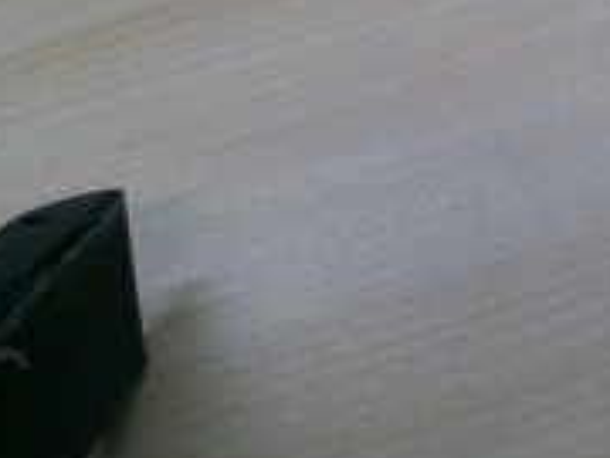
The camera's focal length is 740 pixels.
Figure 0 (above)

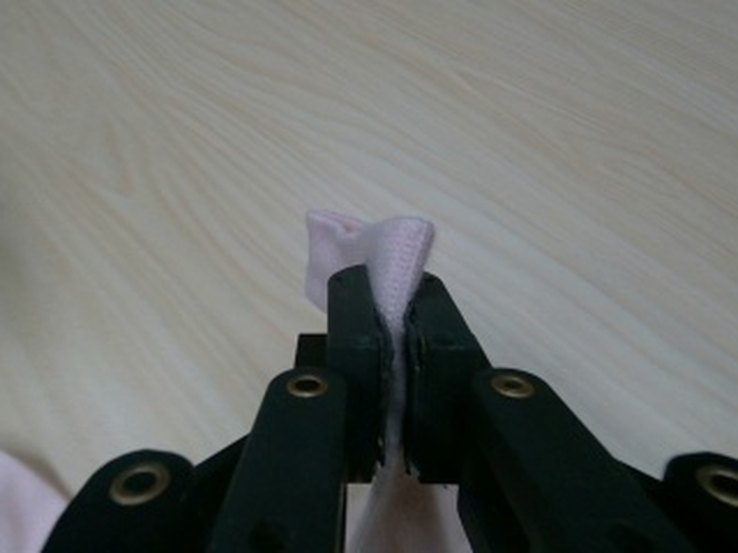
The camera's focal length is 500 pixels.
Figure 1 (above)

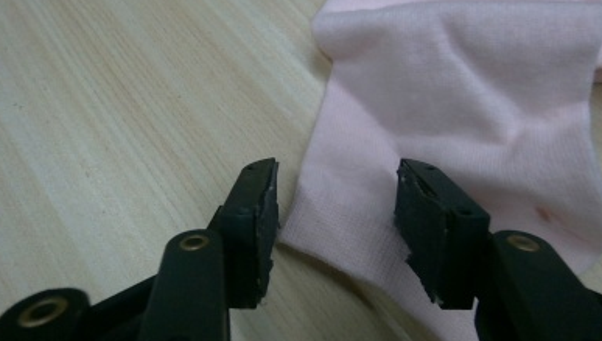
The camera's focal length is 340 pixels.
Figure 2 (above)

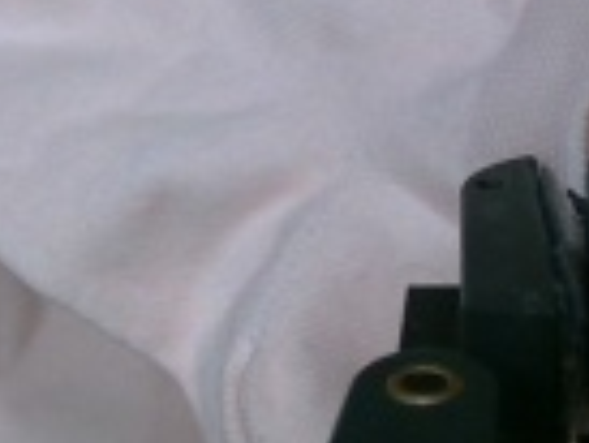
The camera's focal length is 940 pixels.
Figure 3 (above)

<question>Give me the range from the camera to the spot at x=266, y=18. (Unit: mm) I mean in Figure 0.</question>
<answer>127</answer>
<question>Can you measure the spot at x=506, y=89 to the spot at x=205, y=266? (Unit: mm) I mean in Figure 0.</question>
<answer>55</answer>
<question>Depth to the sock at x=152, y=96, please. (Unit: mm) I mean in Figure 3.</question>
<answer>121</answer>
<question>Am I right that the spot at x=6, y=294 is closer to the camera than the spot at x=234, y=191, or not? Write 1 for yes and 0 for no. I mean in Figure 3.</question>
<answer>0</answer>
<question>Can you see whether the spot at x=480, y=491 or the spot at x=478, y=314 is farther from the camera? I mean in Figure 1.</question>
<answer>spot at x=478, y=314</answer>
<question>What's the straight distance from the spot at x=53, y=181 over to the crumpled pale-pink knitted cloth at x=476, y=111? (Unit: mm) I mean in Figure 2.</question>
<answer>147</answer>
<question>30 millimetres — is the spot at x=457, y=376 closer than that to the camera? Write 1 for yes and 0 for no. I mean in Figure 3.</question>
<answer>0</answer>
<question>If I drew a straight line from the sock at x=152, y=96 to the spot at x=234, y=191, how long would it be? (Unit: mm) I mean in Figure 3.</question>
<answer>20</answer>
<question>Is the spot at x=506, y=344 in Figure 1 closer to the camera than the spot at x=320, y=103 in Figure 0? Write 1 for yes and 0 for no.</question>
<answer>0</answer>
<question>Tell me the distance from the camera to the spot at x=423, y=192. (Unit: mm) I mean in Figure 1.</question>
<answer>257</answer>
